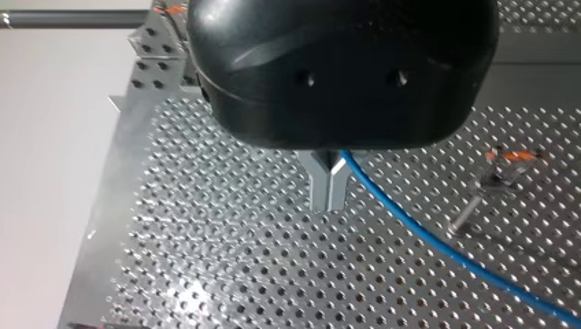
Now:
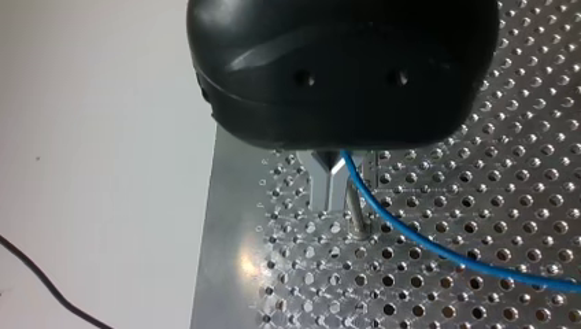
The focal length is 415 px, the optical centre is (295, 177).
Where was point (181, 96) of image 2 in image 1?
[59, 210]
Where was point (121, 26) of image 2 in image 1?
[21, 137]
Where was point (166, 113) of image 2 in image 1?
[43, 224]
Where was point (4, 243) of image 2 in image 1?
out of view
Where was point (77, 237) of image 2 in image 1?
out of view
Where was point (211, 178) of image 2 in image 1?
[68, 289]
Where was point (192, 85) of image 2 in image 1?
[69, 201]
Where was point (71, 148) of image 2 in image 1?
out of view
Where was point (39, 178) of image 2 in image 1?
out of view
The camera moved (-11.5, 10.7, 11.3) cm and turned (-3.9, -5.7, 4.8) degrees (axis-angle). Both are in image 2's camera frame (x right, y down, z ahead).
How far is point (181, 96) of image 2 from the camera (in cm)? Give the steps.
Match in image 1: (59, 210)
Lens distortion: small
Without the rotation = (59, 210) rotated by (3.9, 5.7, -4.8) degrees = (114, 198)
Parallax in y = 198 - 96 = 102 px
Pixels from centre = 198 - 177 = 21 px
Depth = (focal length * move down - pixels from centre * move ahead) / parallax = (415 * 10.7 - 21 * 11.3) / 102 = (4440.5 - 237.3) / 102 = 4203.2 / 102 = 41.2 cm
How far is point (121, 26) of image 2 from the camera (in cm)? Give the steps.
Match in image 1: (21, 137)
Lens distortion: small
Without the rotation = (21, 137) rotated by (3.9, 5.7, -4.8) degrees = (72, 132)
Parallax in y = 132 - 26 = 106 px
Pixels from centre = 132 - 177 = -45 px
Depth = (focal length * move down - pixels from centre * move ahead) / parallax = (415 * 10.7 - (-45) * 11.3) / 106 = (4440.5 - (-508.5)) / 106 = 4949 / 106 = 46.7 cm
